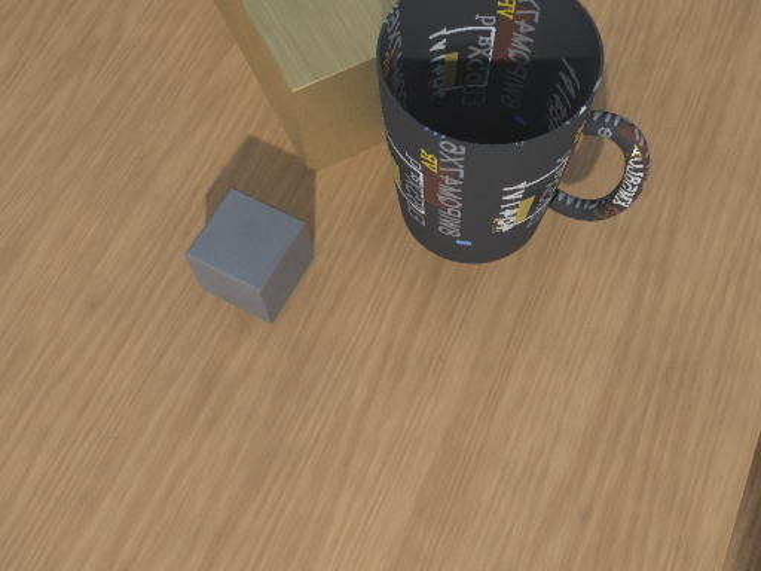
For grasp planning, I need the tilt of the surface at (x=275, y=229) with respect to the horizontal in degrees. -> 0 degrees
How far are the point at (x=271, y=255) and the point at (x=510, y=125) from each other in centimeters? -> 13.8 centimetres
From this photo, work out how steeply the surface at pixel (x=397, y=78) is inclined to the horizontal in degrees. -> 87 degrees
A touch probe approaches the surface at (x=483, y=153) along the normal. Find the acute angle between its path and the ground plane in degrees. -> 1 degree
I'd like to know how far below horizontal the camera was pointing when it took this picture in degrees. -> 65 degrees
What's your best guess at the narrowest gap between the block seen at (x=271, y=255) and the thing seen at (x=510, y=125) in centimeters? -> 4.4 centimetres
